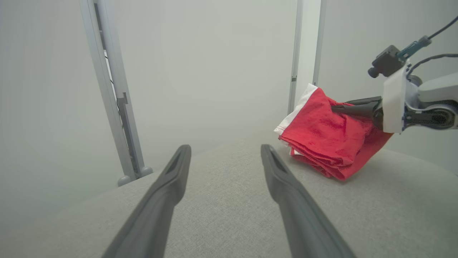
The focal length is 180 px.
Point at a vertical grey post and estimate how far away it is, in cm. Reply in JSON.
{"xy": [299, 11], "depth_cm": 96.5}
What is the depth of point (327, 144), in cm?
31.9
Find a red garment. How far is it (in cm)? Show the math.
Position in the image: (337, 140)
Edges: (297, 114), (366, 161)
Apparent size = √((366 - 297)² + (161 - 114)²) = 83 px
Real size ≈ 14.7 cm
Distance = focal length × real size / apparent size = 180 × 14.7 / 83 = 31.9 cm
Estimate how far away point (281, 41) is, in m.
0.943
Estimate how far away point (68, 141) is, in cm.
44.5
